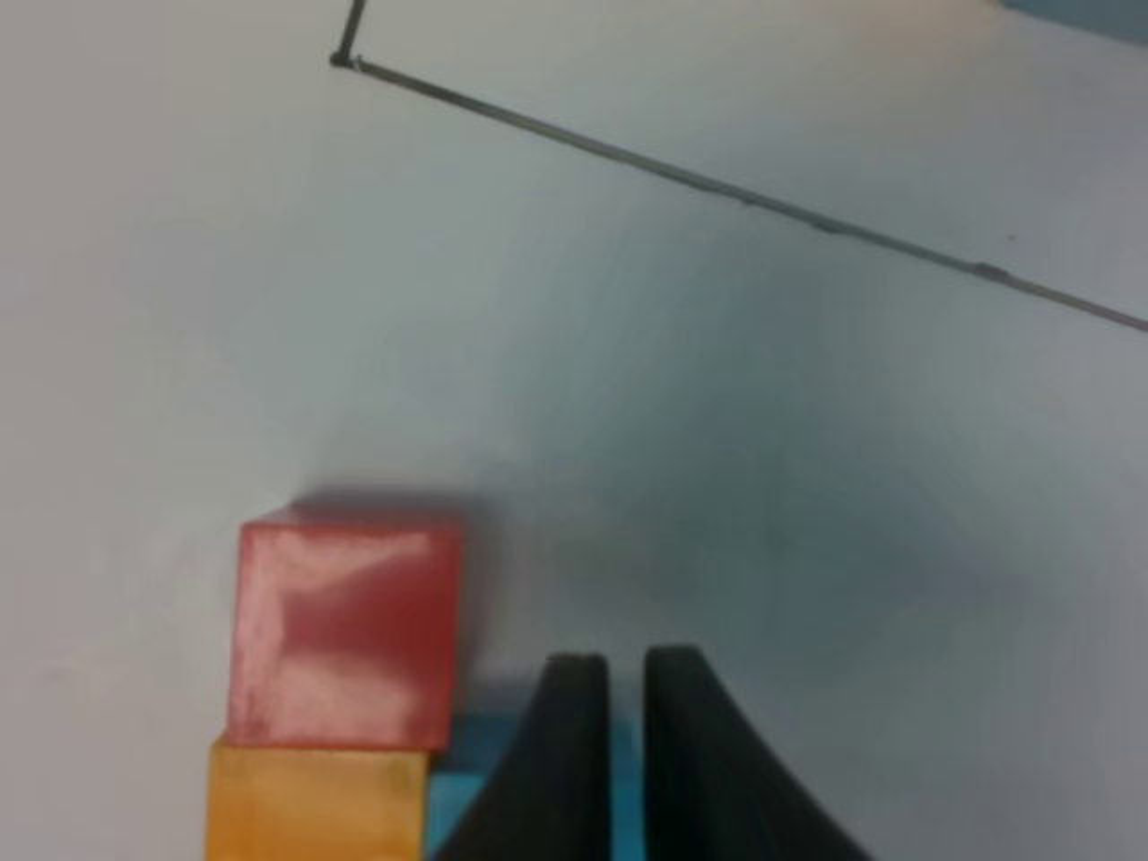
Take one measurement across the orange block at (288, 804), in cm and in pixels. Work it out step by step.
Physical span ≈ 3.8 cm
Edge pixels: (208, 800), (423, 811)
Span in pixels = sqrt((423 - 208)^2 + (811 - 800)^2) = 215 px
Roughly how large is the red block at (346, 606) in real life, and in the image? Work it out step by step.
Physical span ≈ 4.1 cm
Edge pixels: (338, 746), (352, 519)
Span in pixels = sqrt((352 - 338)^2 + (746 - 519)^2) = 227 px
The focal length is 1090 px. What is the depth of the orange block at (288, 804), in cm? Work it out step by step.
Distance = focal length * physical span / span in pixels = 1090 * 3.8 / 215 = 19.3 cm
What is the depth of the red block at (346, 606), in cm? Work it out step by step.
Distance = focal length * physical span / span in pixels = 1090 * 4.1 / 227 = 19.7 cm
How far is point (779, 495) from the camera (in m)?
0.241
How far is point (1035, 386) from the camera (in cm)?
24.4
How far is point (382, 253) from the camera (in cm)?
23.4
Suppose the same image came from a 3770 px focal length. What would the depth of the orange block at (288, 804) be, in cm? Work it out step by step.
Distance = focal length * physical span / span in pixels = 3770 * 3.8 / 215 = 66.6 cm
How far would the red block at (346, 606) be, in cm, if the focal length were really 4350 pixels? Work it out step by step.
Distance = focal length * physical span / span in pixels = 4350 * 4.1 / 227 = 78.6 cm
